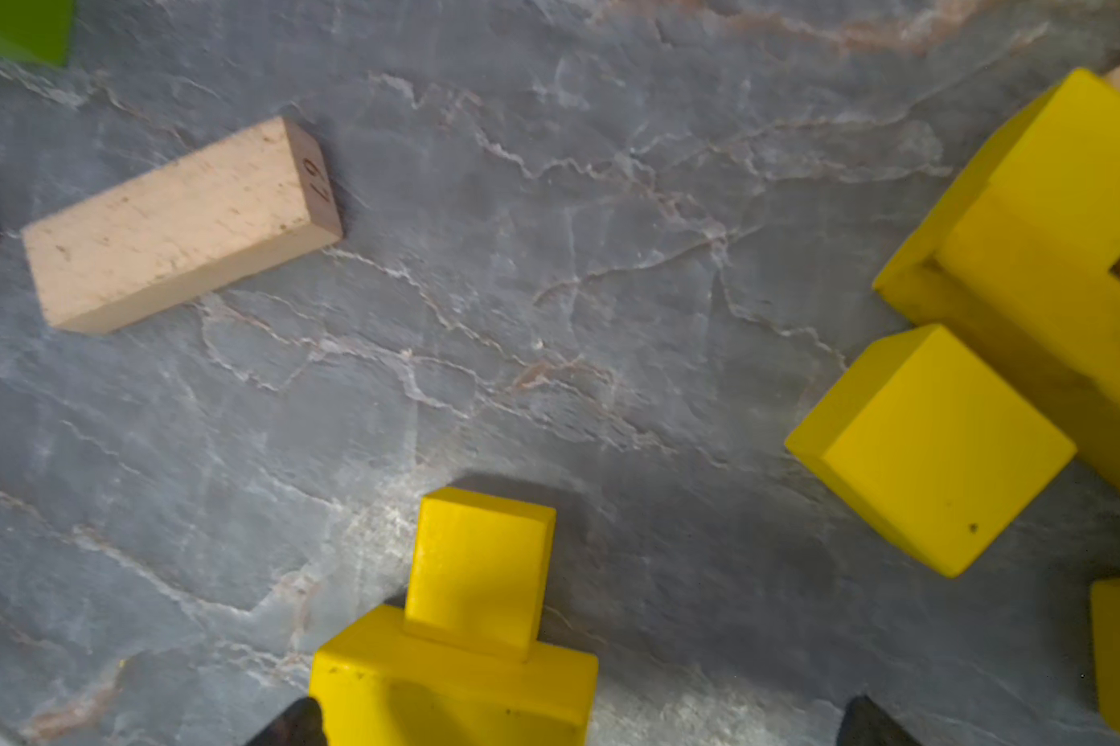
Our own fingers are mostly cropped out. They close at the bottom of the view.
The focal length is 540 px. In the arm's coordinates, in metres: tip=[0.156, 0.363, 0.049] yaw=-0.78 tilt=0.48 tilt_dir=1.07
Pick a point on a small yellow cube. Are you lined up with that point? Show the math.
Small yellow cube: pixel (479, 571)
Spot straight below the gripper: (590, 688)
Offset right in the image ≈ -0.025 m
Offset up in the image ≈ 0.021 m
Image right, in the arm's axes = (cos(yaw), sin(yaw)) = (cos(-0.78), sin(-0.78)) = (0.711, -0.703)
Image up, in the arm's axes = (-sin(yaw), cos(yaw)) = (0.703, 0.711)
Move = offset right * image right + offset up * image up = -0.025 * (0.711, -0.703) + 0.021 * (0.703, 0.711) = (-0.003, 0.033) m
Target = tip + move = (0.156, 0.363) + (-0.003, 0.033) = (0.153, 0.396) m
Distance to move = sqrt((-0.003)^2 + 0.033^2) = 0.033 m
Lined up (within 0.02 m)? 0.033 >= 0.02, so no
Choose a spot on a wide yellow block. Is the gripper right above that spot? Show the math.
Wide yellow block: pixel (453, 743)
Spot straight below the gripper: (590, 688)
Offset right in the image ≈ -0.026 m
Offset up in the image ≈ -0.009 m
Image right, in the arm's axes = (cos(yaw), sin(yaw)) = (cos(-0.78), sin(-0.78)) = (0.711, -0.703)
Image up, in the arm's axes = (-sin(yaw), cos(yaw)) = (0.703, 0.711)
Move = offset right * image right + offset up * image up = -0.026 * (0.711, -0.703) + (-0.009) * (0.703, 0.711) = (-0.025, 0.012) m
Target = tip + move = (0.156, 0.363) + (-0.025, 0.012) = (0.131, 0.375) m
Distance to move = sqrt((-0.025)^2 + 0.012^2) = 0.028 m
Lined up (within 0.02 m)? 0.028 >= 0.02, so no
